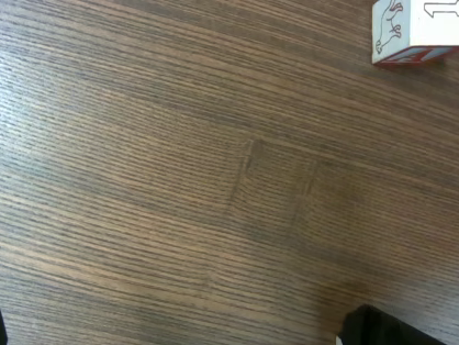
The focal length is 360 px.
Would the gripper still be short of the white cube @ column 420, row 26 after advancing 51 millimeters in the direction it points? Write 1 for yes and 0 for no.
1

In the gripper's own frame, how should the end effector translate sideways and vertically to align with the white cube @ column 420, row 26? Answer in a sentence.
It's 109 millimeters right and 72 millimeters up.

